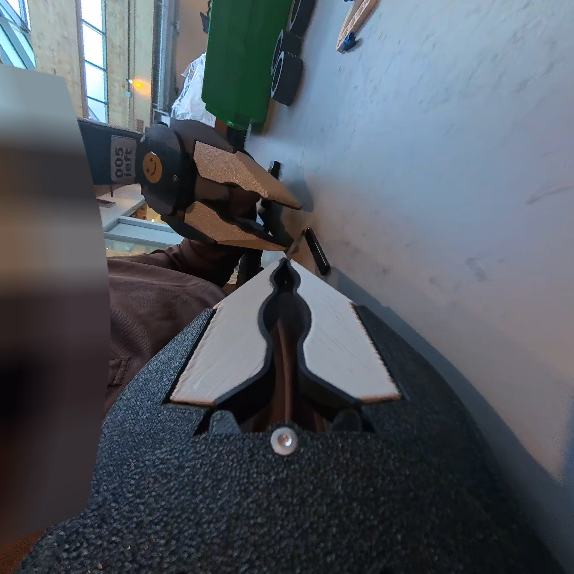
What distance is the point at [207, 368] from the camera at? 72 mm.
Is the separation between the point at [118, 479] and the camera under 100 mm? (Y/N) Y.
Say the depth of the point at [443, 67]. 94 mm.
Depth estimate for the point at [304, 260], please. 191 mm.
